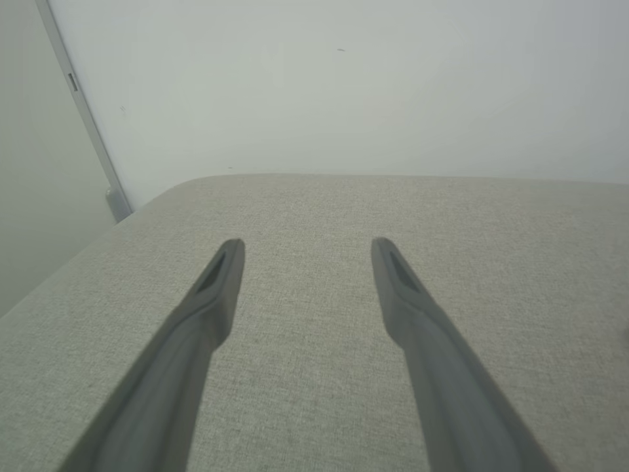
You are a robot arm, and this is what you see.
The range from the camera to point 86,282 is 32.9 cm.
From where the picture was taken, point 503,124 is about 56.5 cm away.
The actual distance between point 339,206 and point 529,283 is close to 21.4 cm.
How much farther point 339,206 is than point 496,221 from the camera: 6.2 cm.
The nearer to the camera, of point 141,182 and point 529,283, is point 529,283.
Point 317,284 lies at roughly 27.9 cm from the camera.
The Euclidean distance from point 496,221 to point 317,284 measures 20.5 cm.
